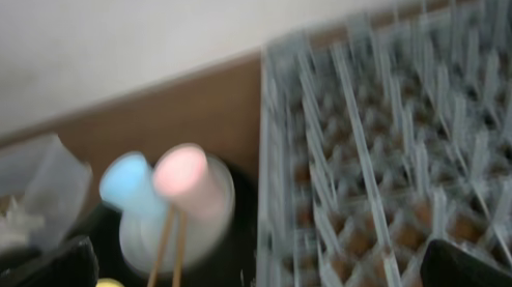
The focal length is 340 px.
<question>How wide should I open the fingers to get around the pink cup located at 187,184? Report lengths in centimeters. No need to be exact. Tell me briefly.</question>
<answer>Around 6 cm across.</answer>
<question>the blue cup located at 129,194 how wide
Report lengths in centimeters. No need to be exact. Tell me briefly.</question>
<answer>It's about 6 cm across.</answer>
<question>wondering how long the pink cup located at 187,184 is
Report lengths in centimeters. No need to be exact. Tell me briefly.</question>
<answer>Around 10 cm, longest side.</answer>
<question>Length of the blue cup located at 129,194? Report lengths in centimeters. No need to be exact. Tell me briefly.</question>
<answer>Best guess, 9 cm.</answer>
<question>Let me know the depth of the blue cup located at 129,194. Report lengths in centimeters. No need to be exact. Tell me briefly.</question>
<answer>Around 44 cm.</answer>
